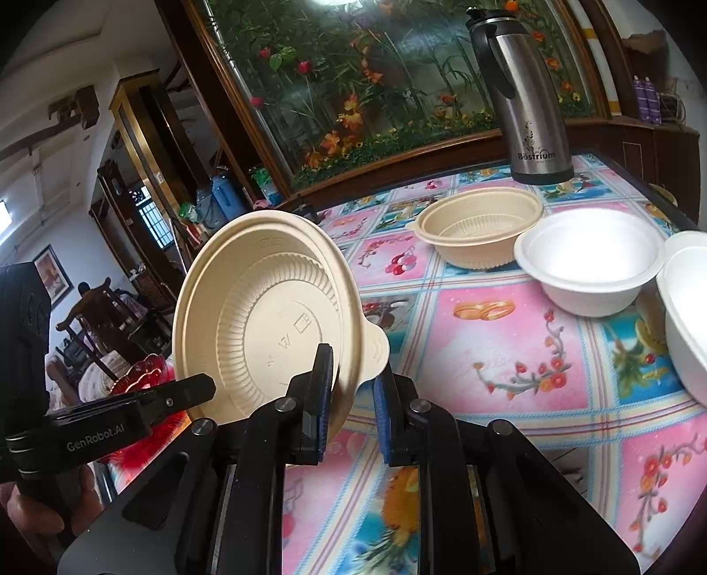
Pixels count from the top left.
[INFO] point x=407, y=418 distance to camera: 75mm
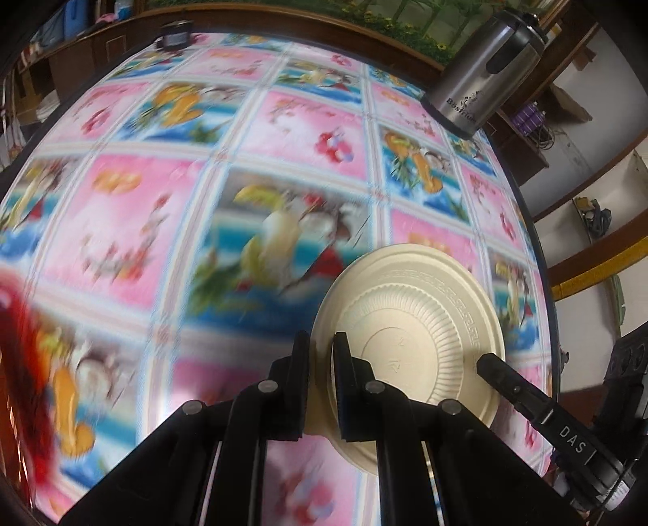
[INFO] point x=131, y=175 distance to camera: 154mm
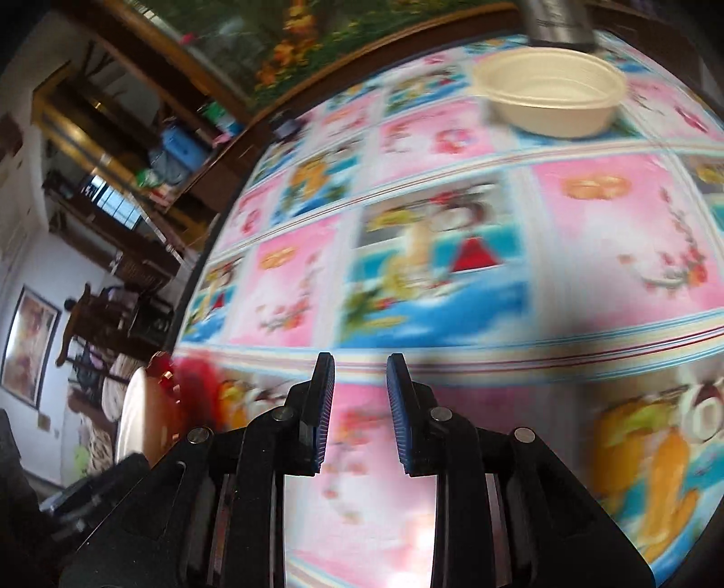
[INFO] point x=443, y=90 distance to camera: 273mm
